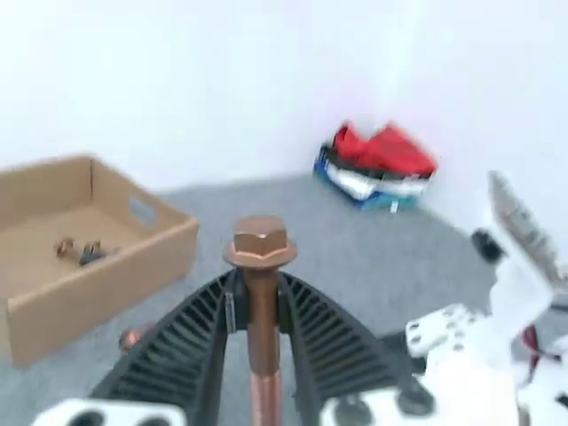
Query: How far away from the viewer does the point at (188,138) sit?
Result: 59.4 cm
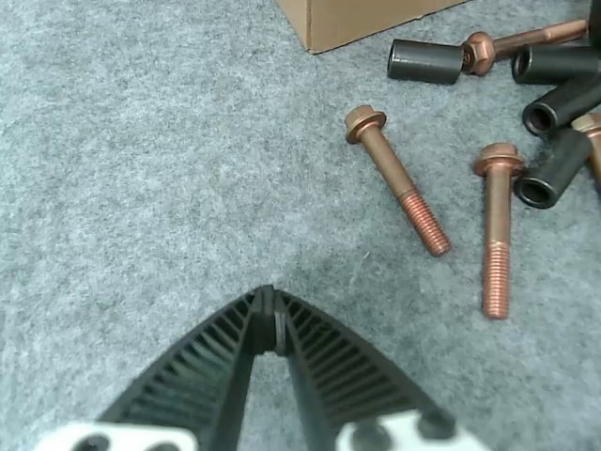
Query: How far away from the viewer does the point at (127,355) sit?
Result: 16.5 cm
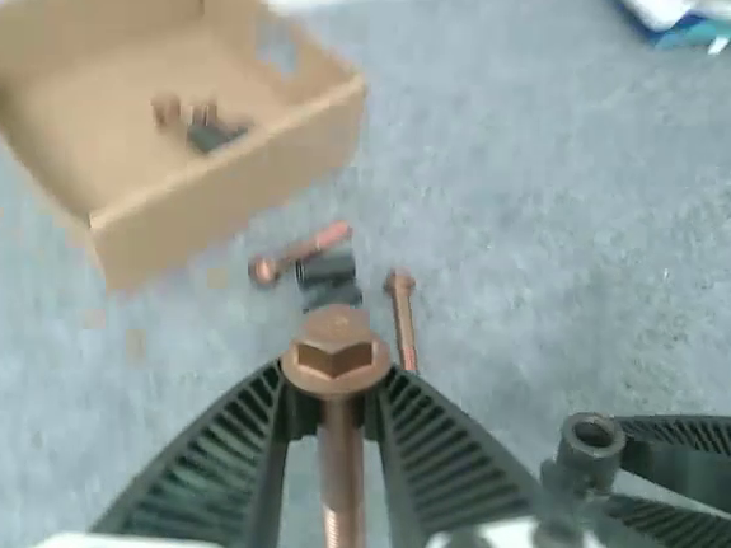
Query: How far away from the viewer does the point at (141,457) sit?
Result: 29.0 cm
